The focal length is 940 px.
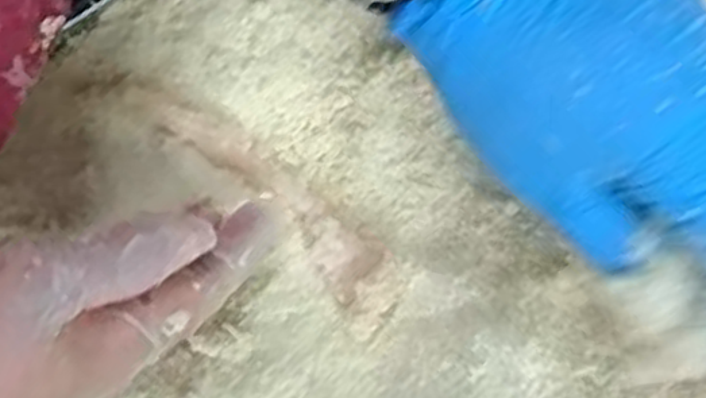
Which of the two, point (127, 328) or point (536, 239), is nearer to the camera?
point (127, 328)

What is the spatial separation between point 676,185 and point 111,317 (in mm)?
191

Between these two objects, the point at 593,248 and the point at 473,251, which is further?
the point at 473,251

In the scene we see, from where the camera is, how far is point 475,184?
407 mm

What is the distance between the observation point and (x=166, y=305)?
1.123 ft

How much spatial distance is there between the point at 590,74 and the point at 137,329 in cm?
17.6

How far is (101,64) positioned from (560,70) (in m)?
0.218

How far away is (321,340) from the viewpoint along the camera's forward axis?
0.409 meters

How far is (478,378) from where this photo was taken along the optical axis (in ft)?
1.277

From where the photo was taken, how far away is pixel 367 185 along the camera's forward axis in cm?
41.8

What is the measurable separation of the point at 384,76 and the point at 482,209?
0.072m

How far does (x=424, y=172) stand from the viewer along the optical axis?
414mm

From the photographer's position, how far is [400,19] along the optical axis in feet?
0.993

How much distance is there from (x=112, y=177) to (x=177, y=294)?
3.69 inches

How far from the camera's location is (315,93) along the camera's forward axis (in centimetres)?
41.2

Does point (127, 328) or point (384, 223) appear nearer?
point (127, 328)

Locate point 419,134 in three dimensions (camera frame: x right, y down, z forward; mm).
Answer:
(29, -28, 412)

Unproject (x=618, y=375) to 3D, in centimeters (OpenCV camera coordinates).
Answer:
(10.8, 7.2, 38.1)

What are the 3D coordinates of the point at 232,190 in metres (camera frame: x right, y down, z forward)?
(-0.052, -0.004, 0.413)

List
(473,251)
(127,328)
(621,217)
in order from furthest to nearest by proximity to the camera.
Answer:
1. (473,251)
2. (127,328)
3. (621,217)

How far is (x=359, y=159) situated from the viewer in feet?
1.369

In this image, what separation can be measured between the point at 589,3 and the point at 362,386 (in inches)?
7.89

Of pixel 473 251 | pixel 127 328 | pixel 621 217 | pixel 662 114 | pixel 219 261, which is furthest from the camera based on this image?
pixel 473 251
